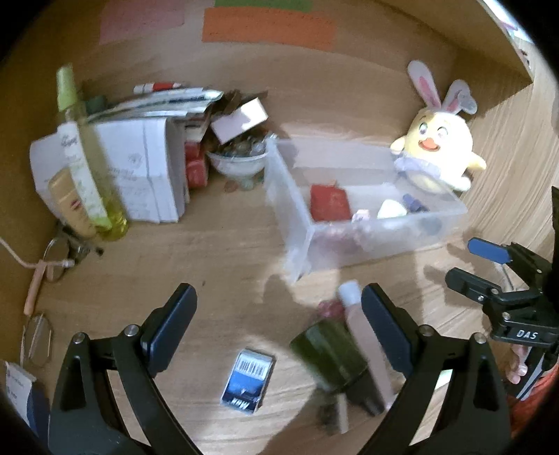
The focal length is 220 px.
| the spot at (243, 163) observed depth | 27.5 cm |
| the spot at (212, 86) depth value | 27.5 cm |
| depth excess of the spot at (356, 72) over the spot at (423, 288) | 8.0 cm |
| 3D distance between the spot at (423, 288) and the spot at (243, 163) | 28.4 cm |
